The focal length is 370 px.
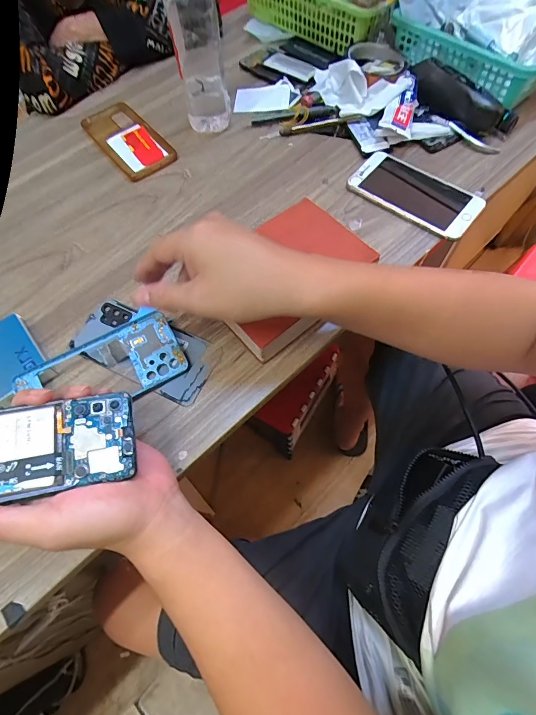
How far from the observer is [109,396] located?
0.974 feet

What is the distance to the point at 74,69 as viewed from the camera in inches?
21.89

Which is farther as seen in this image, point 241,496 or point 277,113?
point 241,496

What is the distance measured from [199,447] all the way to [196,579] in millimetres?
106

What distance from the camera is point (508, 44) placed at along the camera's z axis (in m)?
0.473

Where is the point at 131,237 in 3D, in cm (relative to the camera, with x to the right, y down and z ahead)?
(-16.9, -14.9, 45.5)

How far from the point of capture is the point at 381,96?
0.507 meters

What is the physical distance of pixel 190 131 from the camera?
53.6 cm

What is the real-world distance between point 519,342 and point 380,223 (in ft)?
0.685

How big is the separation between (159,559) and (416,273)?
302 mm

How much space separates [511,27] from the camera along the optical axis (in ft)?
1.531

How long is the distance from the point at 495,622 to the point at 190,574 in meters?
0.214

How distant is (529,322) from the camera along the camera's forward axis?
32.2cm

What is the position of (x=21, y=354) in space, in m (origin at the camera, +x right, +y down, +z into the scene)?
(-0.248, -0.003, 0.370)

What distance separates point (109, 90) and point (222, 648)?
74.8 centimetres

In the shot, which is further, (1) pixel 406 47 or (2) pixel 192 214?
(1) pixel 406 47

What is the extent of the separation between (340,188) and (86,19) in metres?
0.503

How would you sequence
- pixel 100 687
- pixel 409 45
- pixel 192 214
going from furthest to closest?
pixel 100 687, pixel 409 45, pixel 192 214

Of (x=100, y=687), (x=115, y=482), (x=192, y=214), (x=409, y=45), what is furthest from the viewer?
(x=100, y=687)

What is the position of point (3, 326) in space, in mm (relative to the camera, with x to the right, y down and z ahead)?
(-281, -33, 390)

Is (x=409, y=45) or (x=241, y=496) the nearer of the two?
(x=409, y=45)

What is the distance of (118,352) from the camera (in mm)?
378

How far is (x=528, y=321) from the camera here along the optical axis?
12.69 inches
